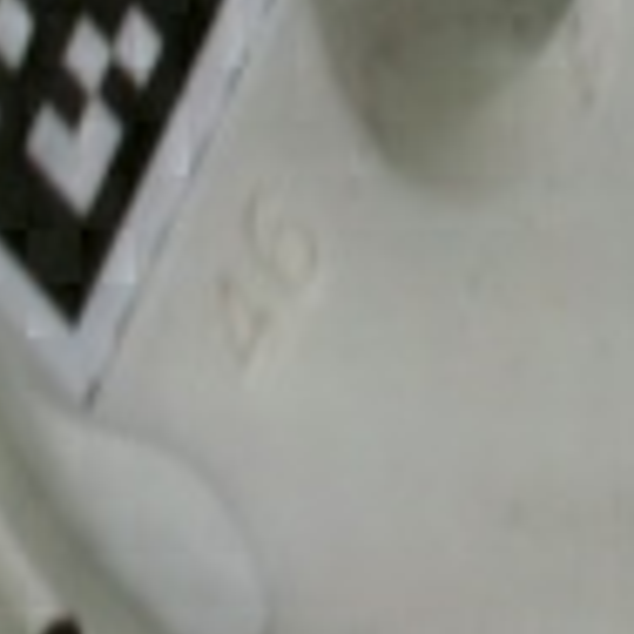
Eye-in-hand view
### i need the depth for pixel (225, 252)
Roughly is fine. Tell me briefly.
I'd estimate 84 millimeters.

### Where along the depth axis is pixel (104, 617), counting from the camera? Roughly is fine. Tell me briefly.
It's roughly 217 millimeters from the lens.

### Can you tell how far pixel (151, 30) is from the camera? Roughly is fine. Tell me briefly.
Around 80 millimeters.

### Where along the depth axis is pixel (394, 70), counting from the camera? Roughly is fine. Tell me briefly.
Close to 94 millimeters.

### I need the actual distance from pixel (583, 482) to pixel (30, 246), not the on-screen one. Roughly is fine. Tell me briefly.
That's roughly 45 millimeters.

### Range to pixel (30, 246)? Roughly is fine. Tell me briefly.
The camera is 85 millimeters from pixel (30, 246).

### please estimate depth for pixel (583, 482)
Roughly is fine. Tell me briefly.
About 88 millimeters.

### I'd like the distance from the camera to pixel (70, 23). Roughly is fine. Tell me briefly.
About 80 millimeters.

